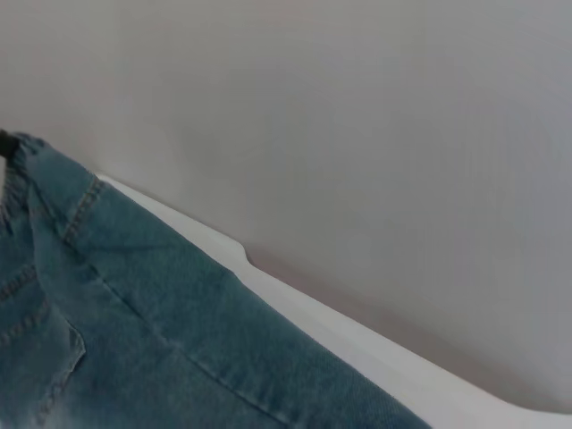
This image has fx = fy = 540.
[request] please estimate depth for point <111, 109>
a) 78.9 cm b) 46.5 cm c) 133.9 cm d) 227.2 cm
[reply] a) 78.9 cm
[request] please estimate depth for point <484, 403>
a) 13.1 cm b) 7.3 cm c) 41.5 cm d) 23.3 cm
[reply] c) 41.5 cm
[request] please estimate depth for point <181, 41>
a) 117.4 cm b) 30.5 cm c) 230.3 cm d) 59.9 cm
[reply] d) 59.9 cm
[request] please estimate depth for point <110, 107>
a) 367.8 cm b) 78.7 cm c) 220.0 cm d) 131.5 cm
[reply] b) 78.7 cm
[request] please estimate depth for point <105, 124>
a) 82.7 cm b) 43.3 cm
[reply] a) 82.7 cm
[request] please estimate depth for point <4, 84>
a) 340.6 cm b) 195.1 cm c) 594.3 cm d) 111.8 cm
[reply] d) 111.8 cm
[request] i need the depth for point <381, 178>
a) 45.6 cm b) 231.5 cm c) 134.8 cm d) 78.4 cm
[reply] a) 45.6 cm
